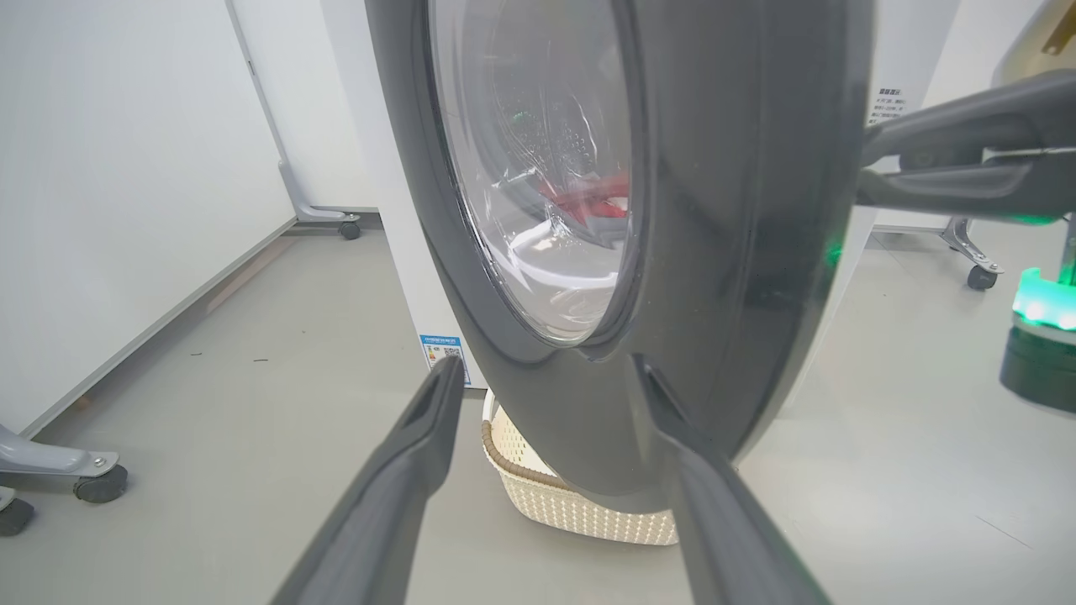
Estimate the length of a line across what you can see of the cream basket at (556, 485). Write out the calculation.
True span ≈ 21.9 cm
Endpoints: (482, 435), (642, 544)
Span in the image = √((642 − 482)² + (544 − 435)²) = 194 px
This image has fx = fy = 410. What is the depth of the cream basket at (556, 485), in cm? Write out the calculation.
Distance = focal length × true span ÷ span in the image = 410 × 21.9 ÷ 194 = 46.3 cm
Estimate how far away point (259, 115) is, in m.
0.98
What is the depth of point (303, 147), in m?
1.06
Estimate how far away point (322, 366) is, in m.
0.76
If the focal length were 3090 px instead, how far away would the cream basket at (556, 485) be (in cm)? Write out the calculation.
Distance = focal length × true span ÷ span in the image = 3090 × 21.9 ÷ 194 = 348.8 cm
